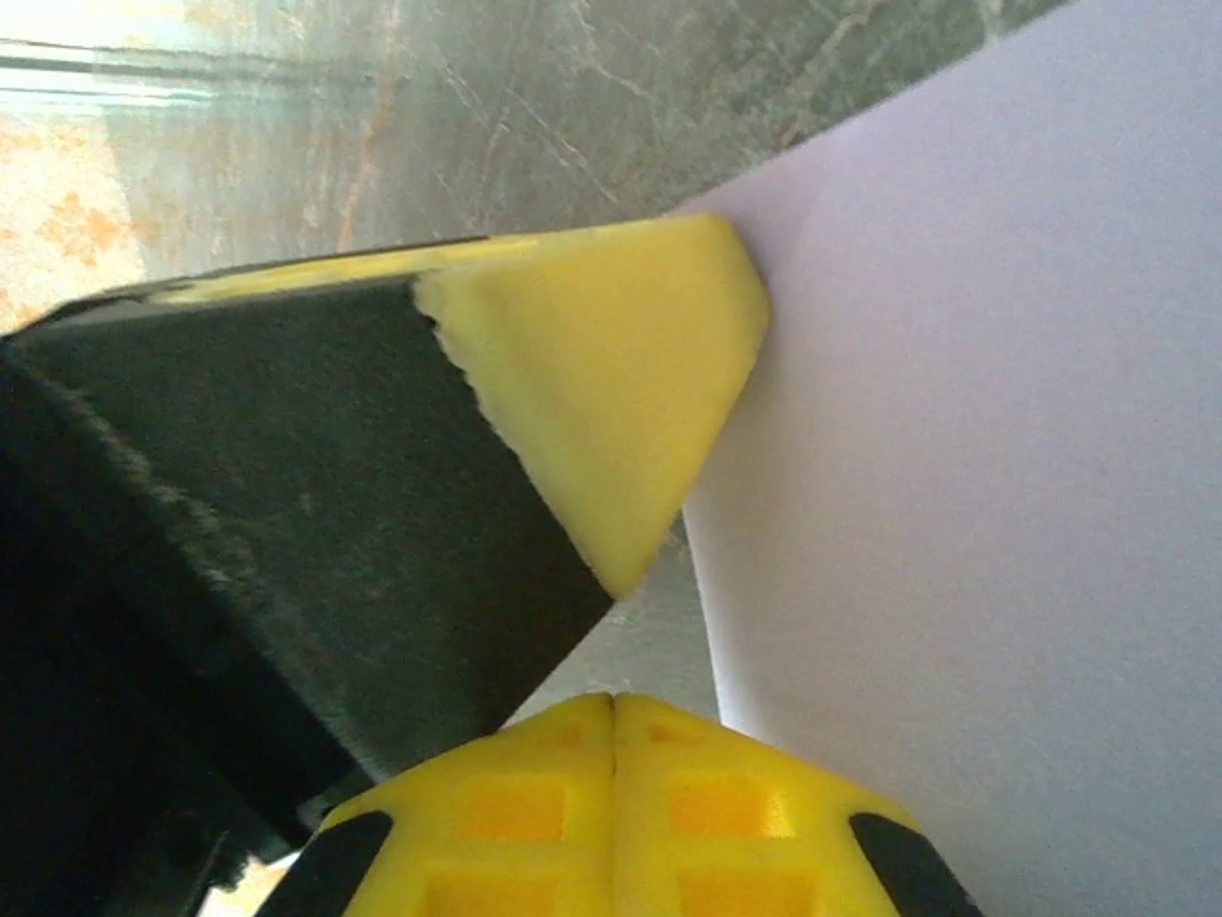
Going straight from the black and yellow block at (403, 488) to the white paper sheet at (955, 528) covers 54 mm.
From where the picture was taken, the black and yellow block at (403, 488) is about 64 mm away.
